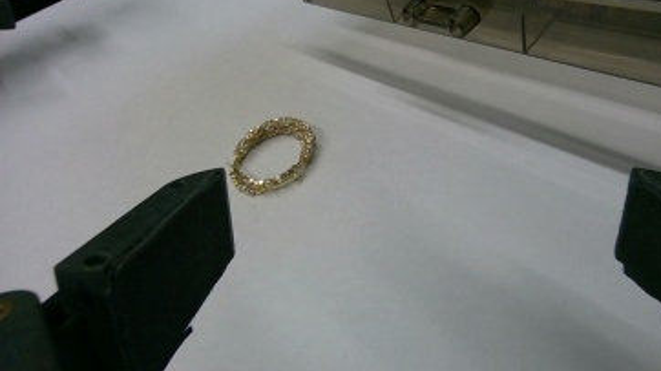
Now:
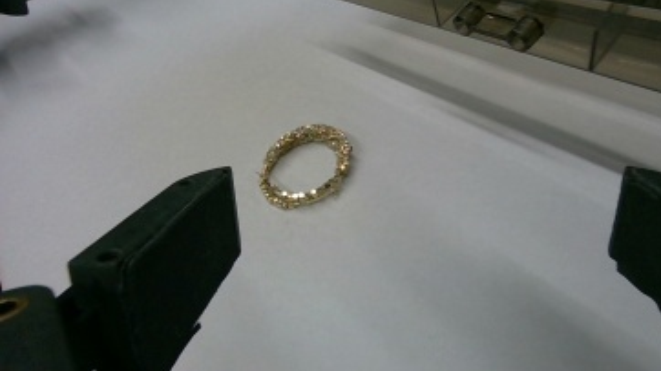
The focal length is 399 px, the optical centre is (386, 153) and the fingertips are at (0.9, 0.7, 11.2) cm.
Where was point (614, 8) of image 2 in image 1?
out of view
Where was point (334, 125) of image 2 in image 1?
[300, 118]
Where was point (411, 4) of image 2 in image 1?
[369, 2]
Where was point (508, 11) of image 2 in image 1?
[449, 2]
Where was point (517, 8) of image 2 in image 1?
out of view
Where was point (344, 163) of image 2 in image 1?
[307, 151]
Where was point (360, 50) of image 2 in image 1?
[330, 50]
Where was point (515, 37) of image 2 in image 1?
[454, 24]
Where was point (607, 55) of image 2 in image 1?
[541, 40]
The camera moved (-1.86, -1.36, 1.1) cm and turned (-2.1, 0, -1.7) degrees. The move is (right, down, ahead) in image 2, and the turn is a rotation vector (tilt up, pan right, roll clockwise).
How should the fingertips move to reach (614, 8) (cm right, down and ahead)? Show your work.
Match in image 1: out of view, so can't triangulate
Depth by eye ≈ 12.3 cm
Right of the camera = (x - centre x) * depth / focal length = (614 - 386) * 12.3 / 399 = 7.0 cm
Down from the camera = (y - centre y) * depth / focal length = (8 - 153) * 12.3 / 399 = -4.5 cm
From the fingertips = (right, down, depth) - fingertips = (7.0, -4.5, 12.3) - (0.9, 0.7, 11.2) = (6.1, -5.2, 1.1) cm
Between the fingers? no
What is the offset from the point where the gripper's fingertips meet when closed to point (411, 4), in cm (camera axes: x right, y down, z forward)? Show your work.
Match in image 1: (369, 2)
Lens distortion: small
With the camera's turn undone = (369, 2) rotated by (2.1, 0, 1.7) degrees = (374, -15)
Parallax in x = 374 - 411 = -37 px
Pixels from centre = 374 - 386 = -12 px
Depth = (focal length * move right - pixels from centre * move ahead) / parallax = (399 * (-1.86) - (-12) * 1.1) / (-37) = (-742.14 - (-13.2)) / (-37) = -728.94 / (-37) = 19.7 cm
Right of the camera = (x - centre x) * depth / focal length = (411 - 386) * 19.7 / 399 = 1.2 cm
Down from the camera = (y - centre y) * depth / focal length = (4 - 153) * 19.7 / 399 = -7.4 cm
From the fingertips = (right, down, depth) - fingertips = (1.2, -7.4, 19.7) - (0.9, 0.7, 11.2) = (0.3, -8.1, 8.5) cm
Between the fingers? no
